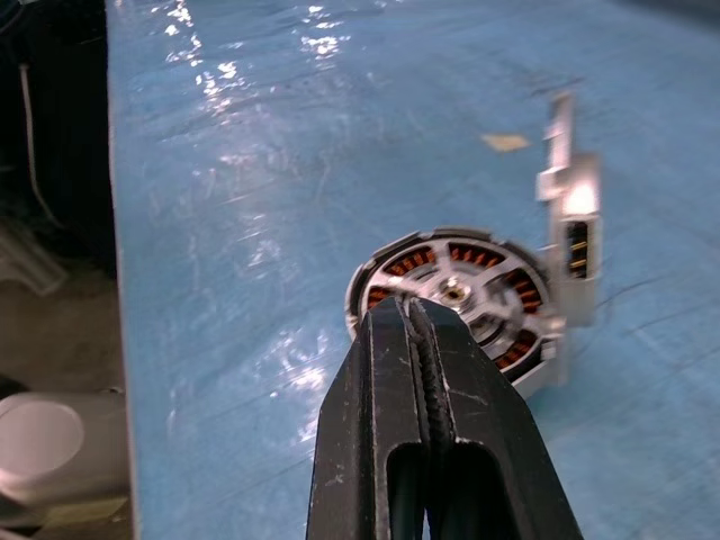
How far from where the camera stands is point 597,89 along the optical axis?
0.366m

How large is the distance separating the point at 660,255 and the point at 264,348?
8.52 inches

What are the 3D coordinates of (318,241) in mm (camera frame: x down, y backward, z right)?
(-18, -272, -21)

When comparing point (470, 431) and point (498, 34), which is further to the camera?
point (498, 34)

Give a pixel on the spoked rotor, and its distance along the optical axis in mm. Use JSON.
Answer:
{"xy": [456, 289], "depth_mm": 184}

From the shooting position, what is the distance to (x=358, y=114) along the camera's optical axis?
1.223ft

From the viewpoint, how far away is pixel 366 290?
0.195 meters

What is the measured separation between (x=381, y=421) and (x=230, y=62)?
50.4cm

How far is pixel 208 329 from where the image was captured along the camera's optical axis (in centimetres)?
23.7

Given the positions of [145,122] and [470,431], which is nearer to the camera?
[470,431]

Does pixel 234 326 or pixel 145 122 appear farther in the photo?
pixel 145 122

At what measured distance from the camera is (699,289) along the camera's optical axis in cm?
22.0

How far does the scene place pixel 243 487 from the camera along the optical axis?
0.181m

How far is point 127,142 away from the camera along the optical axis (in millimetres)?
387

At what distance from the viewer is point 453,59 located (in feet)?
1.415

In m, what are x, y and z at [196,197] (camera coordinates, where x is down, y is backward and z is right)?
(-0.053, -0.318, -0.112)

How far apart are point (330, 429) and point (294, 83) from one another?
1.373ft

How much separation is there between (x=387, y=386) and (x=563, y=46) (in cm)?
47.4
